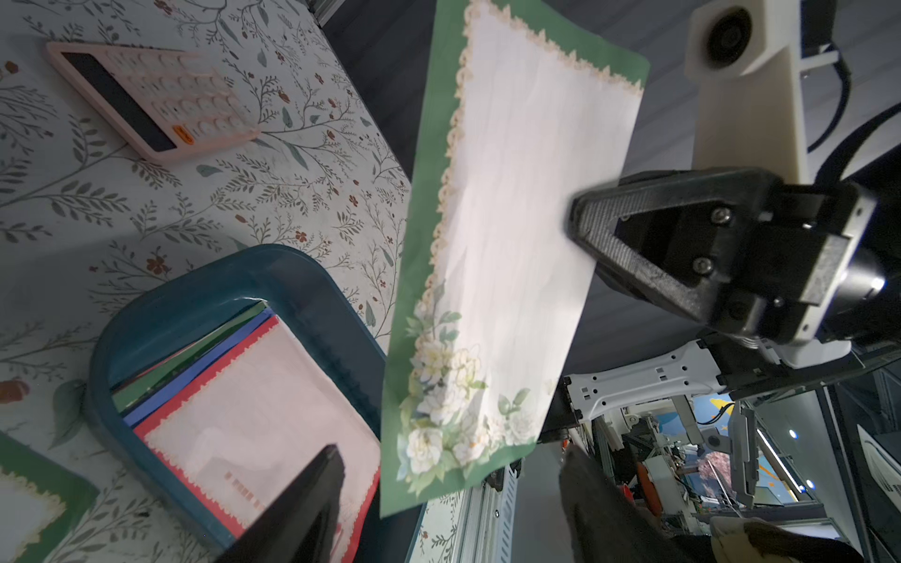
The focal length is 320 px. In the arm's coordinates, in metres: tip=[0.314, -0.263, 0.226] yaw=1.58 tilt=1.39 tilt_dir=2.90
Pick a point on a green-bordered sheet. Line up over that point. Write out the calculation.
Green-bordered sheet: pixel (511, 218)
Spot straight below the gripper: (160, 539)
Offset right in the image ≈ -0.014 m (measured parallel to the ground, though from here the point appears right of the landing spot)
Offset up in the image ≈ 0.067 m
Image right, in the arm's axes = (cos(yaw), sin(yaw)) = (cos(1.58), sin(1.58)) = (-0.009, 1.000)
Image up, in the arm's axes = (-sin(yaw), cos(yaw)) = (-1.000, -0.009)
Move = offset right · image right + offset up · image up = -0.014 · (-0.009, 1.000) + 0.067 · (-1.000, -0.009) = (-0.067, -0.015) m
New position = tip + move = (0.314, -0.263) + (-0.067, -0.015) = (0.247, -0.278) m
Distance to move = √((-0.067)² + (-0.015)²) = 0.069 m
Lined up already (within 0.02 m)? 0.069 ≥ 0.02, so no
